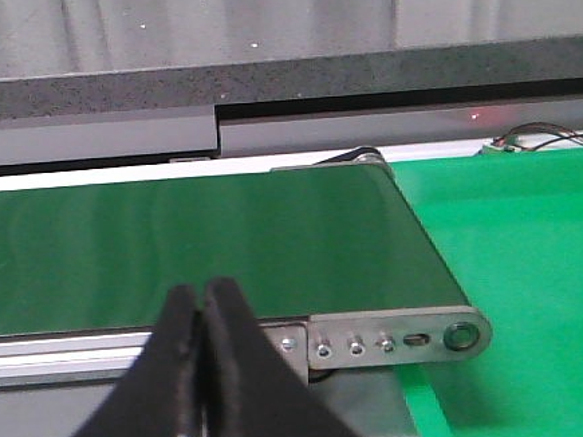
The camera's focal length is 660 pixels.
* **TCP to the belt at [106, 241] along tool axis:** 23.2cm
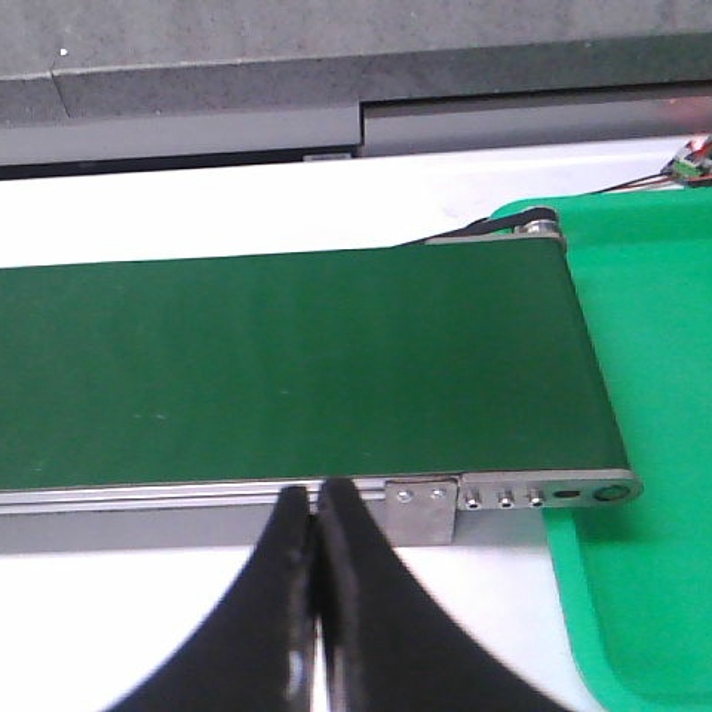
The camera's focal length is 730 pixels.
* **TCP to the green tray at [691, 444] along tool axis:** 26.1cm
